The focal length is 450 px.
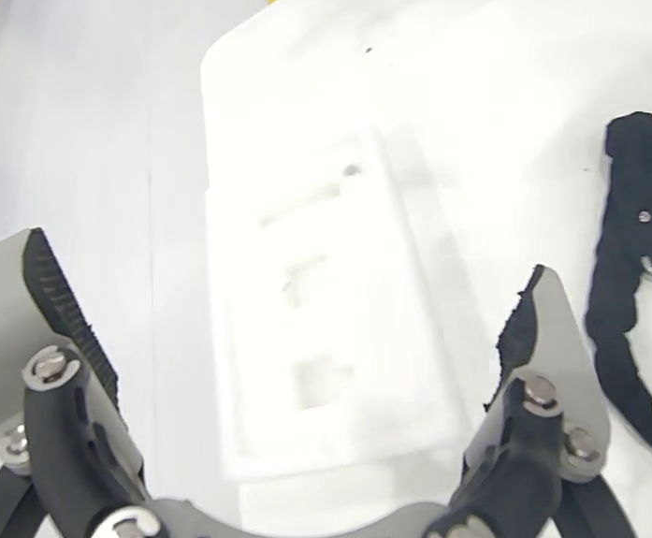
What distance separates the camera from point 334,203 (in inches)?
16.78

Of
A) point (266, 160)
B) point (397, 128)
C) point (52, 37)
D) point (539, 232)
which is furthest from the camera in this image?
point (52, 37)

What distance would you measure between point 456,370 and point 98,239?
1.59 meters

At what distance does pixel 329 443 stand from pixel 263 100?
422 mm

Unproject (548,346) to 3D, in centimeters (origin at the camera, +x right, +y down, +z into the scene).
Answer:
(4.8, 1.7, 10.0)

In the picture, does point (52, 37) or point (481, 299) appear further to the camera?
point (52, 37)

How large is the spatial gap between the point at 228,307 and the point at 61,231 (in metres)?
1.65

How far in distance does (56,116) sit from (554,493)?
101.57 inches

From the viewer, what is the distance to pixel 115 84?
6.333 ft

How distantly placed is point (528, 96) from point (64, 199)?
1.92 metres

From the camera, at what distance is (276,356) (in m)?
0.40

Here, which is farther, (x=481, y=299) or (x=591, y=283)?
(x=481, y=299)

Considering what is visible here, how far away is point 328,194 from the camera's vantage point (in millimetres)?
436

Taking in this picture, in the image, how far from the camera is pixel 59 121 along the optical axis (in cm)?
206.4

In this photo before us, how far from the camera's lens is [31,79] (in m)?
2.39

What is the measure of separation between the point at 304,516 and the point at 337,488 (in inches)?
1.48

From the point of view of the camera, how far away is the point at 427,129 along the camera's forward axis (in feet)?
1.46

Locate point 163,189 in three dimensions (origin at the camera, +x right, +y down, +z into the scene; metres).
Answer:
(-0.576, -0.281, 1.543)

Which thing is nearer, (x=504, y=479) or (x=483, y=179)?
(x=504, y=479)

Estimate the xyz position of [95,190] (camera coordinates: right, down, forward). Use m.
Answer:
(-0.928, -0.316, 1.731)

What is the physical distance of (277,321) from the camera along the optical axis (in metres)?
0.41

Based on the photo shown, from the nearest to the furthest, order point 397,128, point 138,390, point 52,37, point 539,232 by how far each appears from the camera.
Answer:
point 539,232 → point 397,128 → point 138,390 → point 52,37

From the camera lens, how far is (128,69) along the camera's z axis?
1920 mm
